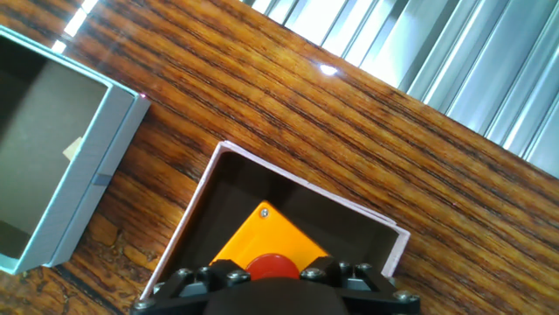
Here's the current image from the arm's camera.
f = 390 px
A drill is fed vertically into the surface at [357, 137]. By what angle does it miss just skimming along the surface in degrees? 90
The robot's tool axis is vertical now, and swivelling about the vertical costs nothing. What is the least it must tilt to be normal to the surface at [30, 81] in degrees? 2
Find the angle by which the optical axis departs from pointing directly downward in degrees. 4
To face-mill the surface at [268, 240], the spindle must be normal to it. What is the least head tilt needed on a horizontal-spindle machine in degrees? 87
